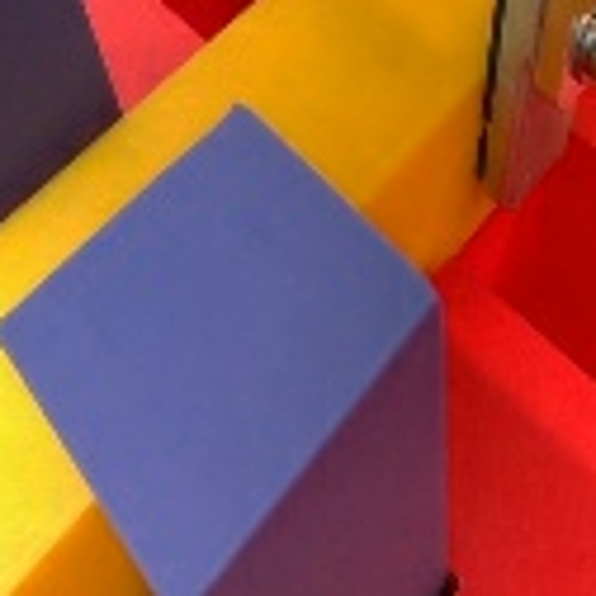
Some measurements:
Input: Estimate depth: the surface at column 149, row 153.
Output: The depth is 11.7 centimeters.
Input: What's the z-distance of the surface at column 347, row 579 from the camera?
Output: It's 7.7 centimeters away.
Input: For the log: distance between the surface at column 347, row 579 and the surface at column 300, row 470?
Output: 1.9 centimeters
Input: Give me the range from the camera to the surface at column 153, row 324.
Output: Maybe 7.3 centimeters.
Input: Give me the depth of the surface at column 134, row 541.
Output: Roughly 6.3 centimeters.
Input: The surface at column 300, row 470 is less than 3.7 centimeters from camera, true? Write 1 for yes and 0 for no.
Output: 0
